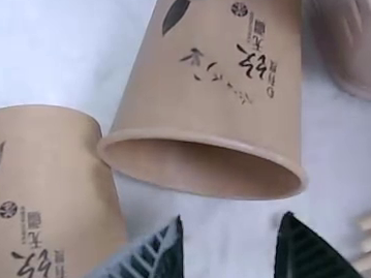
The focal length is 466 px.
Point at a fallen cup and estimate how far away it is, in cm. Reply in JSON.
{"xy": [210, 78], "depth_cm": 13.9}
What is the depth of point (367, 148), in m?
0.196
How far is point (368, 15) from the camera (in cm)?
15.1
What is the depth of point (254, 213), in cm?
19.5
